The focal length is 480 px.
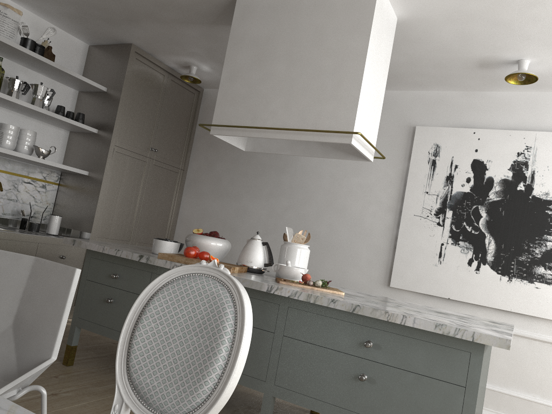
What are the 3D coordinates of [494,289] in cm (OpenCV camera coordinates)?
(158, 59, 344)

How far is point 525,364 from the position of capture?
10.9 ft

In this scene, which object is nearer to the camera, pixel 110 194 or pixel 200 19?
pixel 200 19

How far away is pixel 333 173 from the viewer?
4197 millimetres

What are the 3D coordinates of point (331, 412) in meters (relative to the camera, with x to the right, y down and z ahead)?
(0.23, 0.87, 2.01)

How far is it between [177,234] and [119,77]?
5.32 feet

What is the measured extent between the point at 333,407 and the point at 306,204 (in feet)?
7.94

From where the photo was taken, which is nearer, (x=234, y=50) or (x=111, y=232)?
(x=234, y=50)

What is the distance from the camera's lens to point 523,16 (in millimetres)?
2623

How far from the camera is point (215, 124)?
2.80 m

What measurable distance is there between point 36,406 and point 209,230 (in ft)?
8.81

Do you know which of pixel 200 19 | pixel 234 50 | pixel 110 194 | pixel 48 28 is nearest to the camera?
pixel 234 50

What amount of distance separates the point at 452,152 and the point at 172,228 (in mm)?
2754

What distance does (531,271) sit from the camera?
336 centimetres

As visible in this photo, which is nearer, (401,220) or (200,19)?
(200,19)

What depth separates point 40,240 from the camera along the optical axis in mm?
3549

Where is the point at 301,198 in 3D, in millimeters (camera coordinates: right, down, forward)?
(226, -75, 4302)

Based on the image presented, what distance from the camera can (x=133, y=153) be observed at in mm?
4284

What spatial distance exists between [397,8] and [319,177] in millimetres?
1756

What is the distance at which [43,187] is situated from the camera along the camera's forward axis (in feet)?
13.4

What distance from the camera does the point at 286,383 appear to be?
2123 millimetres

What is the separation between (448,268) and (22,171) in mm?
3475

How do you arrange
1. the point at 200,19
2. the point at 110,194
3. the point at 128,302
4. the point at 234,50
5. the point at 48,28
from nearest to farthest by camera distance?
the point at 128,302 < the point at 234,50 < the point at 200,19 < the point at 48,28 < the point at 110,194
